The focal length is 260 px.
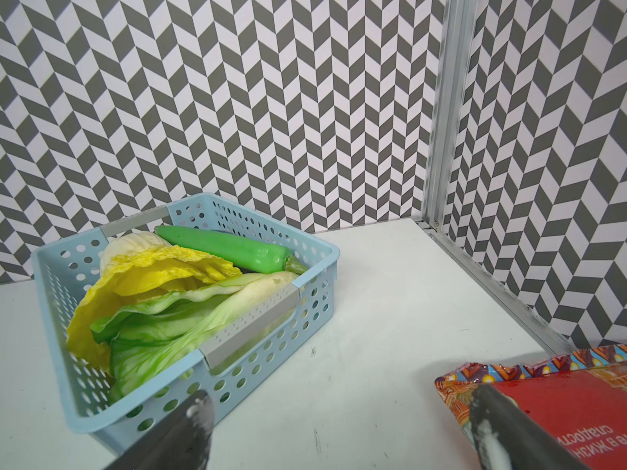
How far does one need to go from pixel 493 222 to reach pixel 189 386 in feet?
1.468

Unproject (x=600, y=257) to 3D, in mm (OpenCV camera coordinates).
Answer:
(303, 22, 269)

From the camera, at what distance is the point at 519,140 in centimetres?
34.8

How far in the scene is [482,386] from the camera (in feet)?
0.278

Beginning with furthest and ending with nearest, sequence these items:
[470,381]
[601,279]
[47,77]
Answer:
[47,77]
[601,279]
[470,381]

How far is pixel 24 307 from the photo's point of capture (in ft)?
1.189

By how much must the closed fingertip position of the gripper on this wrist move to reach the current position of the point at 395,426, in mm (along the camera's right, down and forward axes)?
(56, 84, 105)

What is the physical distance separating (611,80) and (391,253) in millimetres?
280

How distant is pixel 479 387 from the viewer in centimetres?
8.6

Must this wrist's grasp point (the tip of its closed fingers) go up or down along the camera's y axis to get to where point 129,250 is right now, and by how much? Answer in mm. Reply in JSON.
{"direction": "up", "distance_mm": 38}

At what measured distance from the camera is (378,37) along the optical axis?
1.346 ft

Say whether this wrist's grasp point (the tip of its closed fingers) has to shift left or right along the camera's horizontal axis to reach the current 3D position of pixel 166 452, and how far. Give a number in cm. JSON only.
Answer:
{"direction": "left", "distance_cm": 4.7}

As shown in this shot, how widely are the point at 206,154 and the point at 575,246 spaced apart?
51.5 cm

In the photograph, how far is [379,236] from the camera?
0.450m

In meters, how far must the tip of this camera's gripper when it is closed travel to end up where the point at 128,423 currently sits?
0.135

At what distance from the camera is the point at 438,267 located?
381 millimetres

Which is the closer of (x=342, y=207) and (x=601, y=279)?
(x=601, y=279)

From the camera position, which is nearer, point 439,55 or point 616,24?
point 616,24

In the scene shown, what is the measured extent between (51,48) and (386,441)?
560mm

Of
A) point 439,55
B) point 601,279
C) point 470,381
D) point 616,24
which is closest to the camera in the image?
point 470,381

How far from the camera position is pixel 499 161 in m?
0.386

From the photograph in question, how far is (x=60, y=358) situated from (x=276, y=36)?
1.371 ft

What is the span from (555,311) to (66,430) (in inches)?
20.37

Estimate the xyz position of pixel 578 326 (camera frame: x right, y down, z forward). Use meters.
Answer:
(0.304, 0.098, 0.291)

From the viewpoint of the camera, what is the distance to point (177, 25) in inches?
14.39

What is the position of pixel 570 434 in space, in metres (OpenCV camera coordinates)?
(0.155, 0.112, 0.150)

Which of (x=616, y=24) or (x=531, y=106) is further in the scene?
(x=531, y=106)
